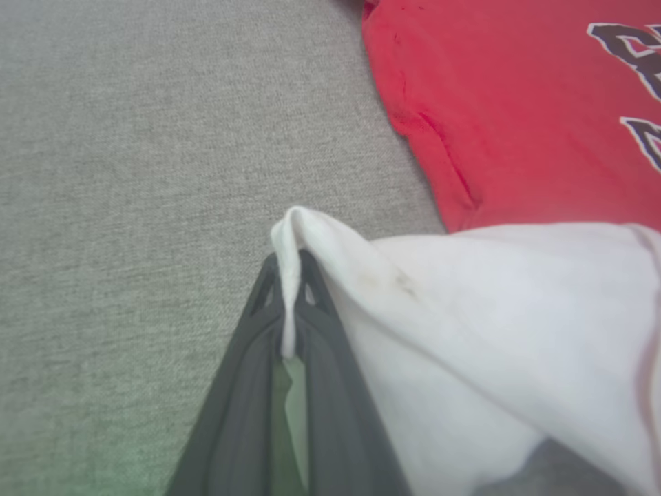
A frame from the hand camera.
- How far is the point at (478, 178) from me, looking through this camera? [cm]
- Approximately 12.8 cm.
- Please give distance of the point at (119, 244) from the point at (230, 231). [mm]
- Approximately 38 mm.
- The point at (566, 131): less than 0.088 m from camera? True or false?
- False.
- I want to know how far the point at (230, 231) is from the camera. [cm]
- Approximately 11.4 cm.
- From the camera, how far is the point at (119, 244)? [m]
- Approximately 0.109 m.
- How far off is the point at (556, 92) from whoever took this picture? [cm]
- Approximately 16.0 cm.
